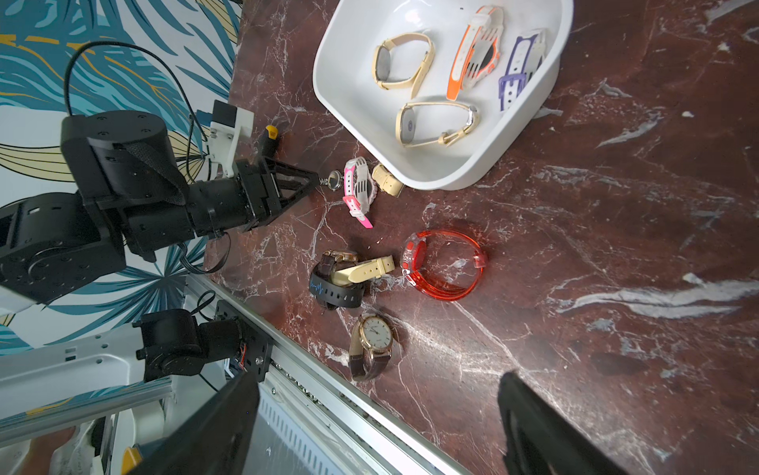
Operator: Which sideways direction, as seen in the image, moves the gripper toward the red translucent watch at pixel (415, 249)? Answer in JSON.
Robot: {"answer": "right"}
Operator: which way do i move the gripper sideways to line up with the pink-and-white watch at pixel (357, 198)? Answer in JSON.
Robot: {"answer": "left"}
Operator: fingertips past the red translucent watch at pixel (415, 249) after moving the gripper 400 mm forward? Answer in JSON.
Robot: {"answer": true}
